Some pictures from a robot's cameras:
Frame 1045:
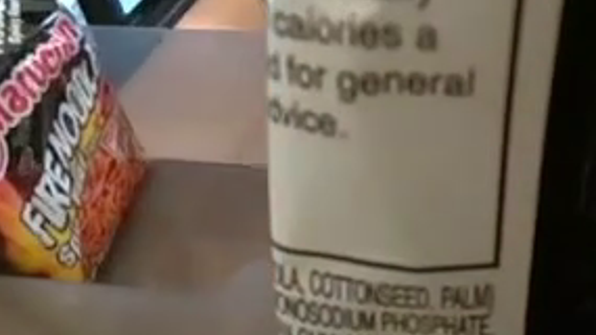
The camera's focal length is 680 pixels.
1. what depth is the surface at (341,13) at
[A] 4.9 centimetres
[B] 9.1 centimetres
[A]
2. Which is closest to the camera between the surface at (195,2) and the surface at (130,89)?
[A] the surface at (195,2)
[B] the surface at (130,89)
[B]
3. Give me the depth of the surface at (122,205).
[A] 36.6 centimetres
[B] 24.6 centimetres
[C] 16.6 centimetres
[A]
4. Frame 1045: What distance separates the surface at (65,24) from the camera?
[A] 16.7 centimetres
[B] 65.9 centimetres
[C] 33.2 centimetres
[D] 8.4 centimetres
[C]
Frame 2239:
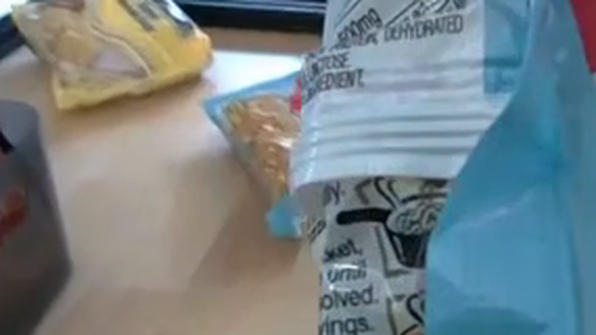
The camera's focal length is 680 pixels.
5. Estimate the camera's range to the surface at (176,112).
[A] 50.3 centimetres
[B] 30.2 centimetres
[A]
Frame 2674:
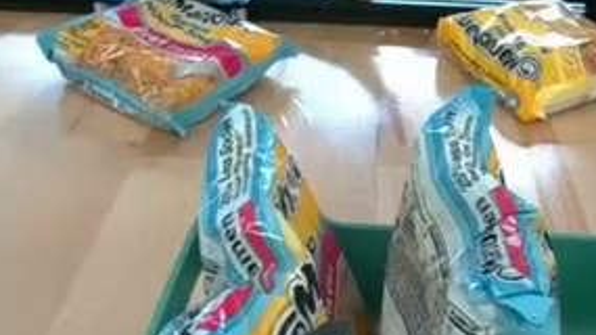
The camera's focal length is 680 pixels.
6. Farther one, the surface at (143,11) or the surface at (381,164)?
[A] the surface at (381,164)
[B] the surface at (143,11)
[B]
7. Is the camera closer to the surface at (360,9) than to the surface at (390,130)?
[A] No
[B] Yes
[A]
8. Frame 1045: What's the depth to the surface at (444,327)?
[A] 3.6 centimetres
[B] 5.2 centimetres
[B]
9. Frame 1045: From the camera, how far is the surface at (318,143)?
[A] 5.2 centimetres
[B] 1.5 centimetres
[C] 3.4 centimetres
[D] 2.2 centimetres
[A]
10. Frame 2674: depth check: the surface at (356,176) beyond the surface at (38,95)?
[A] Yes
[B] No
[B]
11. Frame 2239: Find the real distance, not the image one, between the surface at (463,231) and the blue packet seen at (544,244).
0.8 centimetres
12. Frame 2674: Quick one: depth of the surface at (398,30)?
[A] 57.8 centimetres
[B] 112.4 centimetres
[A]
